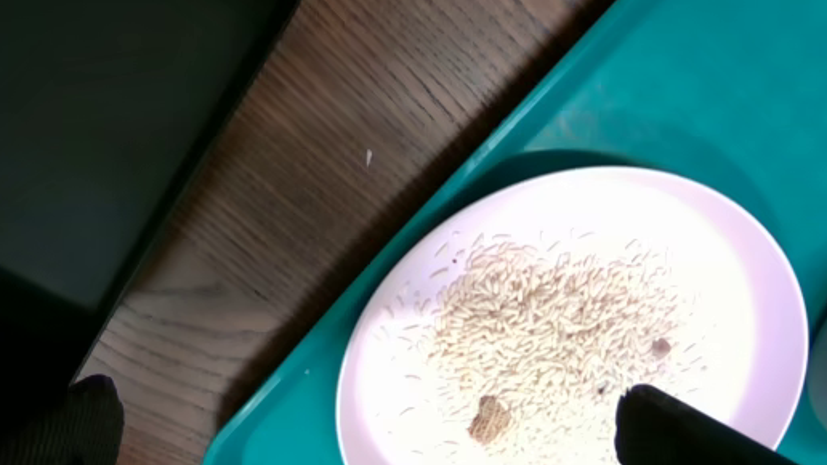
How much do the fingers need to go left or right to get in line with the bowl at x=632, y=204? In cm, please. 9.8 to the right
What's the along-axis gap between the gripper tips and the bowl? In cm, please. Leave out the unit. 10.6
